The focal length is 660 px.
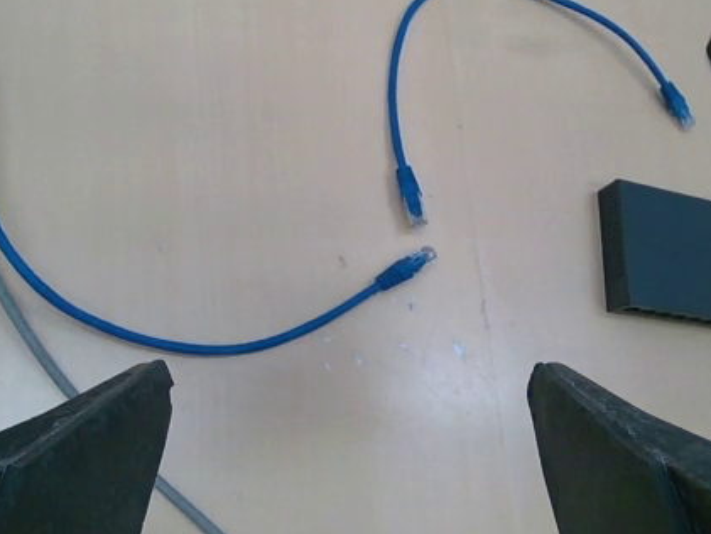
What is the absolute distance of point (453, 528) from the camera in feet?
1.278

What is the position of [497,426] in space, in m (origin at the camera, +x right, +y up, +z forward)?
(0.092, -0.103, 0.419)

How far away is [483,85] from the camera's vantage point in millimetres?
506

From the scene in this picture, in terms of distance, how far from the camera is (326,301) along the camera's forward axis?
0.410m

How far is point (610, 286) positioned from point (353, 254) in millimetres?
195

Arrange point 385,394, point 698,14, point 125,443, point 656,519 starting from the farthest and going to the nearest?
1. point 698,14
2. point 385,394
3. point 125,443
4. point 656,519

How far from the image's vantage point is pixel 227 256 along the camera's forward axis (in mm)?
399

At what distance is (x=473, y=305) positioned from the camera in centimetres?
44.3

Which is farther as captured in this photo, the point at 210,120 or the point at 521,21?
the point at 521,21

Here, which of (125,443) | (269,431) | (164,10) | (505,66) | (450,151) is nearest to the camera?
(125,443)

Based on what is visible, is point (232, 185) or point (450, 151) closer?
point (232, 185)

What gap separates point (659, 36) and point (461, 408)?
0.401m

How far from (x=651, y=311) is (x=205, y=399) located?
318 millimetres

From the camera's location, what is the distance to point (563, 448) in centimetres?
12.5

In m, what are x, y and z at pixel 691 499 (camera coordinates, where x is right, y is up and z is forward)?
(0.039, -0.027, 0.074)

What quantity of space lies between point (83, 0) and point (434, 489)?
37.1cm

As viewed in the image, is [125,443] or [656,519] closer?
[656,519]

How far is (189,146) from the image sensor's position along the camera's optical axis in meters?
0.414

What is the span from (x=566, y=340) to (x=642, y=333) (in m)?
0.069

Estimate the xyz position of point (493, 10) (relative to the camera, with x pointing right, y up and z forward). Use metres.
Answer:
(0.111, 0.204, 0.534)

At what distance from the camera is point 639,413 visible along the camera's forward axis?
106mm

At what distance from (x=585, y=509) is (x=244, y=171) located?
1.124 feet

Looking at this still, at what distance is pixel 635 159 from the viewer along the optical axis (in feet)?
1.750
